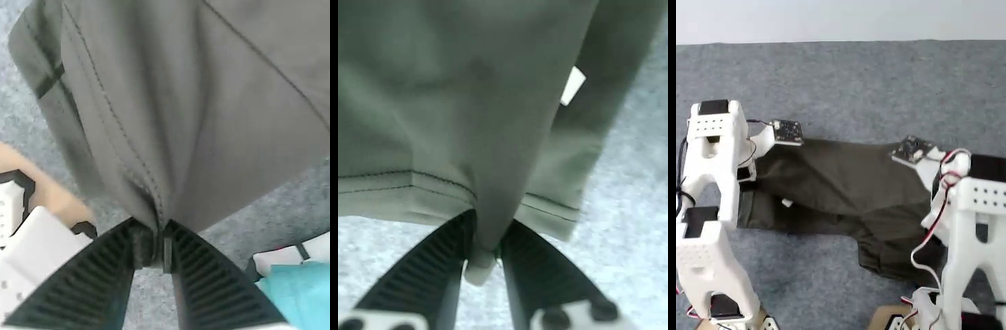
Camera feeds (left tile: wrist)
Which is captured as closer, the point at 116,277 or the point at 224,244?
the point at 116,277

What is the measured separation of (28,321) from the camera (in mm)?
79

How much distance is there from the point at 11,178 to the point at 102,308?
152 millimetres

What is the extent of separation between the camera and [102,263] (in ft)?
0.34

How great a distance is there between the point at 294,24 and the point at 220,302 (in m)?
0.13

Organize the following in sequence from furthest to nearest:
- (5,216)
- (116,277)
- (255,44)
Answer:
(5,216)
(255,44)
(116,277)

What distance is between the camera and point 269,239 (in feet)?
0.76

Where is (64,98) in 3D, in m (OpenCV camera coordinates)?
(-0.054, -0.036, 0.191)

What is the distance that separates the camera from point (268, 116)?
0.17 meters

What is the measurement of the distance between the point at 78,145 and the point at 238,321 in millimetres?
147

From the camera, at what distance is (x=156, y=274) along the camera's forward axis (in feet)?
0.82

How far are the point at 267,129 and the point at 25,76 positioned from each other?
130 millimetres

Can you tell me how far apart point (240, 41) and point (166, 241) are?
10.0 cm

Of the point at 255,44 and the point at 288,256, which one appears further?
the point at 288,256

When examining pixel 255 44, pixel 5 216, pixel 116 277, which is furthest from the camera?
pixel 5 216

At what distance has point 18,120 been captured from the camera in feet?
0.66

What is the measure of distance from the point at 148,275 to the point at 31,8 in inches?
7.15

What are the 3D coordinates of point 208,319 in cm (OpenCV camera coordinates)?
(1.0, 3.7, 8.4)

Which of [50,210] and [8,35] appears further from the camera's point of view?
[50,210]

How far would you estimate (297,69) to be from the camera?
0.553ft

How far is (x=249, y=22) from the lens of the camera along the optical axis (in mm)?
160

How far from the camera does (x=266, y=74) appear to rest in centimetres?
16.9

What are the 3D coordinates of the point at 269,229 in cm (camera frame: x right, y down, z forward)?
(6.8, 4.2, 22.7)
